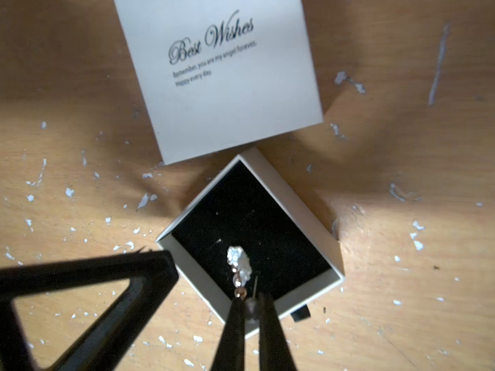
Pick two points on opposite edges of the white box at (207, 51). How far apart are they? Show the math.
Actual span ≈ 7.7 cm
Edge pixels: (135, 71), (305, 25)
Span in the image = sqrt((305 - 135)^2 + (71 - 25)^2) = 176 px
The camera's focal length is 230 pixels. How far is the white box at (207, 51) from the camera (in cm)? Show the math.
Distance = focal length * actual span / span in the image = 230 * 7.7 / 176 = 10.1 cm
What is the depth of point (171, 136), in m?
0.113
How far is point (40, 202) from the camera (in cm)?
20.5
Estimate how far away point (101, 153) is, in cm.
17.3
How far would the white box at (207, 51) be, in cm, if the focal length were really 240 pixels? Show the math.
Distance = focal length * actual span / span in the image = 240 * 7.7 / 176 = 10.5 cm
